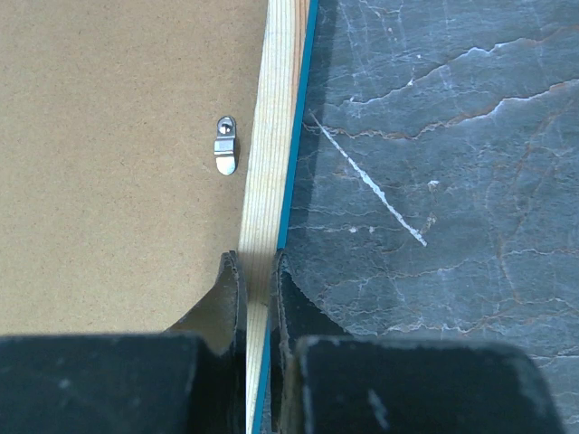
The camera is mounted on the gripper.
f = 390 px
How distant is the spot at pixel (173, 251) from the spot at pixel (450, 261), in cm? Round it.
My estimate is 11 centimetres.
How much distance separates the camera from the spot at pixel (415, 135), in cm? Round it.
I'd estimate 15 centimetres.
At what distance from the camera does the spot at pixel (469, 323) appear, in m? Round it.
It's about 0.15 metres away.
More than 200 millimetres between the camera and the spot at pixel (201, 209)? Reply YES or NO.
NO
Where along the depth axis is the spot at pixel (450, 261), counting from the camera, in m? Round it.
About 0.15 metres.
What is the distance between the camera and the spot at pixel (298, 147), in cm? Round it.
Approximately 14 centimetres.
